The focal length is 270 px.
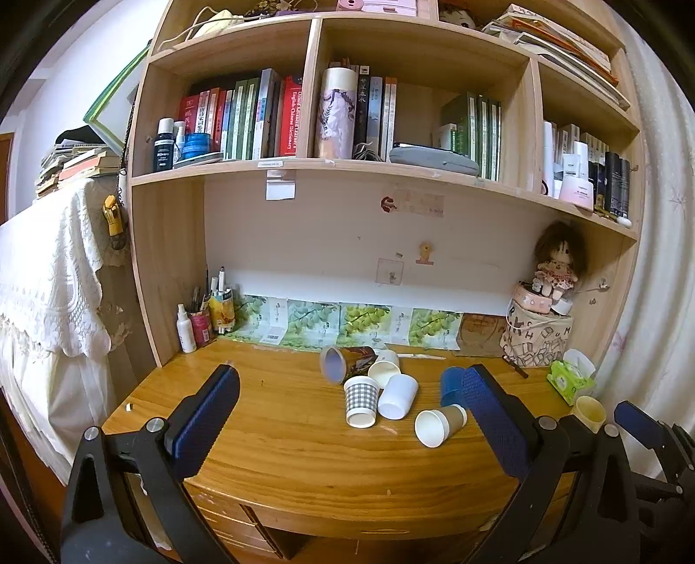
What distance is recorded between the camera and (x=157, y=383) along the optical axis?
47.9 cm

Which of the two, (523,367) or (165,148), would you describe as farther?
(523,367)

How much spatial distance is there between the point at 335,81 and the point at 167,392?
0.695 metres

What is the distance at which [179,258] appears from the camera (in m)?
0.599

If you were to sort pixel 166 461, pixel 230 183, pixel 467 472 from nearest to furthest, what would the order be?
pixel 166 461
pixel 467 472
pixel 230 183

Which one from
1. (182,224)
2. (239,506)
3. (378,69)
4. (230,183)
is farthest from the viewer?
(230,183)

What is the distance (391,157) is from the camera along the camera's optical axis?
397 mm

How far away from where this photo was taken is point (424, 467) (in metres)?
0.364

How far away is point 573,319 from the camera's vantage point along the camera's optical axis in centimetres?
57.5

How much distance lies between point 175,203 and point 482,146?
0.729 m

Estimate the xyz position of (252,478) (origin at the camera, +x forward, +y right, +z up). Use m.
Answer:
(0.324, -0.150, -0.296)

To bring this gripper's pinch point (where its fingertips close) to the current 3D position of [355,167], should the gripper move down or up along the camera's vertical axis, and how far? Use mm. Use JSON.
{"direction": "up", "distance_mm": 213}

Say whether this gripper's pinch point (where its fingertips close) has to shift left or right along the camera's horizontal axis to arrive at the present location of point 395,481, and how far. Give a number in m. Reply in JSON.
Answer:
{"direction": "right", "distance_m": 0.075}

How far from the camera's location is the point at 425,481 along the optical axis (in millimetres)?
337

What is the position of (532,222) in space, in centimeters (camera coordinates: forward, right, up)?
(63.0, 54.2, 19.9)

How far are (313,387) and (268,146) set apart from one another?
530 mm

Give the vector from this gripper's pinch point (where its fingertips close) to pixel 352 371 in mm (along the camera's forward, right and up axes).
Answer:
(430, 10, -140)

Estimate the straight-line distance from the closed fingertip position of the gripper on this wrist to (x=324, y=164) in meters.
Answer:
0.318

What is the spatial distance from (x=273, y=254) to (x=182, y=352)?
38.1cm

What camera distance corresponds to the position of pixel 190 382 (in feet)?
1.671

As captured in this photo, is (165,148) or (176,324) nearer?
(165,148)

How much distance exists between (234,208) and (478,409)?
75.9cm

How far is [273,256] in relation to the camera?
2.388 feet

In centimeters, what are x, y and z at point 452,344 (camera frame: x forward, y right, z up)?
(75.6, 31.7, -16.3)

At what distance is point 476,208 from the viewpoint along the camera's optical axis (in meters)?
0.637

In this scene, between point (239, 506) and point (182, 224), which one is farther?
point (182, 224)

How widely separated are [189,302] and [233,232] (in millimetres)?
239
